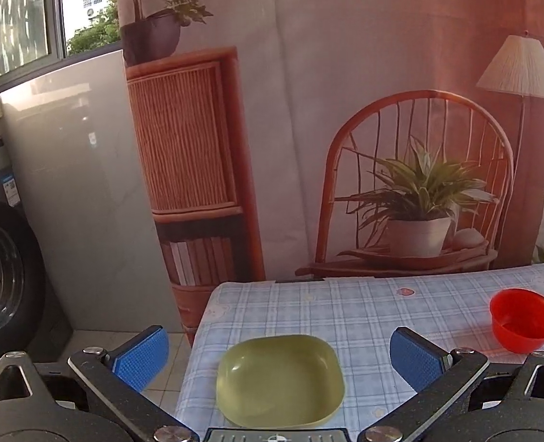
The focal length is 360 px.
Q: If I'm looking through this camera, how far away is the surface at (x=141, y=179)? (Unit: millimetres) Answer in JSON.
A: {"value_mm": 1051}
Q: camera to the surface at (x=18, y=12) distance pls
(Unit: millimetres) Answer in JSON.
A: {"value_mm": 1033}
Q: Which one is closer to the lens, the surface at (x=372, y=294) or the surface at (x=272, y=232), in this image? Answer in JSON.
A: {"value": "surface at (x=372, y=294)"}
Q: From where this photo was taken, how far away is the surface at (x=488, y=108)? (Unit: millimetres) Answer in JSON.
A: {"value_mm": 575}
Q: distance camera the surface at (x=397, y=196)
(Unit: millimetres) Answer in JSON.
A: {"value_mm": 661}
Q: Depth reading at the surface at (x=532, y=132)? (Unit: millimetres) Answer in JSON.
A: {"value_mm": 585}
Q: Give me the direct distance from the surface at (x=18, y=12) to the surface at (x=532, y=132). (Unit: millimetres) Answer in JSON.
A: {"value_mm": 1810}
